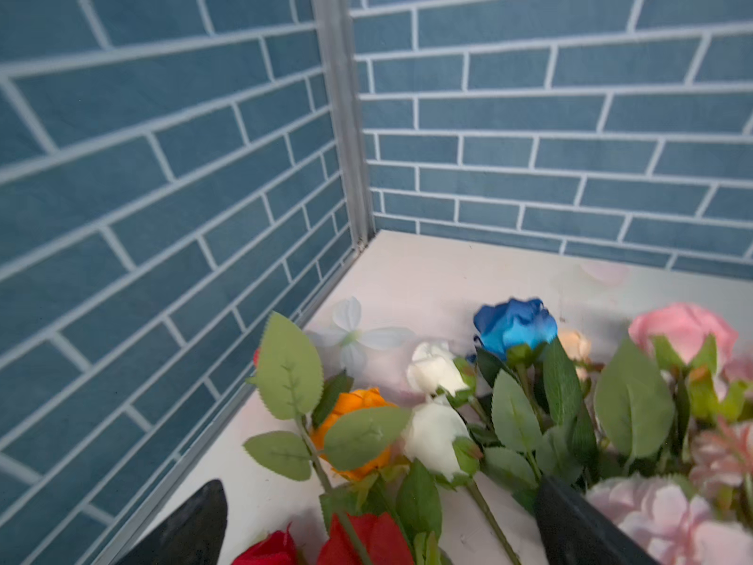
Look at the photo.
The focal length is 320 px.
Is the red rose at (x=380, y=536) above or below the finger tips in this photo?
Below
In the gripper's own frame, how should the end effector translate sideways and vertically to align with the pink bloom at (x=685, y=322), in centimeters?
Right by 23.1 cm; down by 3.3 cm
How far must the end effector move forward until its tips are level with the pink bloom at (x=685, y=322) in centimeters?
14.5 cm
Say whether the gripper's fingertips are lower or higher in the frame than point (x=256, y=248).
Lower
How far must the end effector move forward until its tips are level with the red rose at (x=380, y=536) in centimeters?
4.5 cm
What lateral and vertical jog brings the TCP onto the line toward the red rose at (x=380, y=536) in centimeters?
Left by 0.0 cm; down by 11.0 cm
